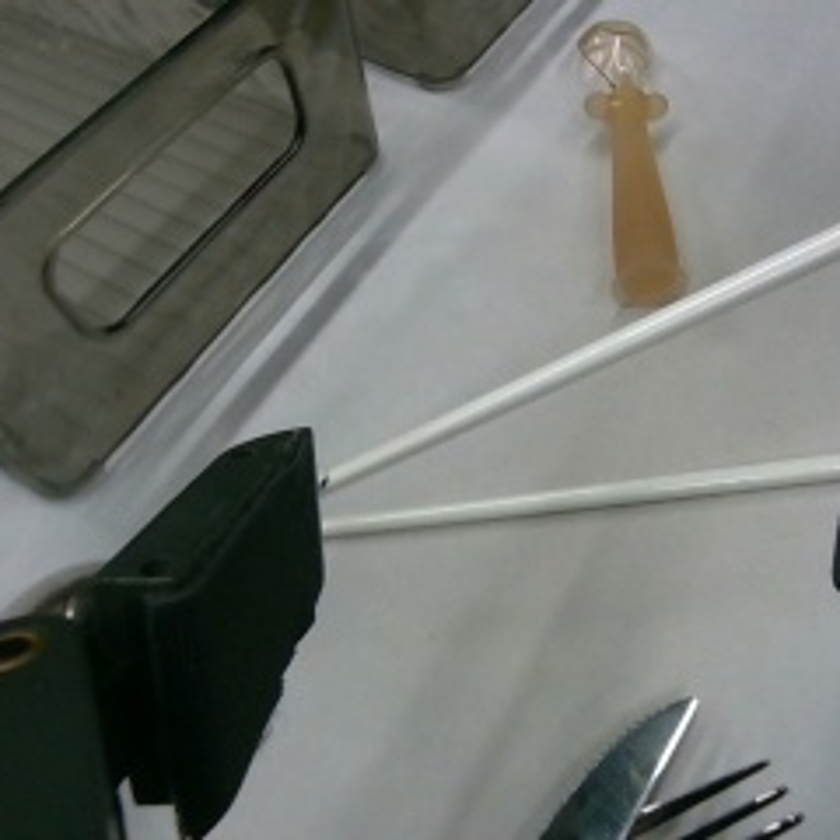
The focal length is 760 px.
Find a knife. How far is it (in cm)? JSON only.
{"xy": [621, 778], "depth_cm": 15.7}
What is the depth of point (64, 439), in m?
0.183
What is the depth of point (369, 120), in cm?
24.0
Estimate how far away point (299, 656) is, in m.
0.176
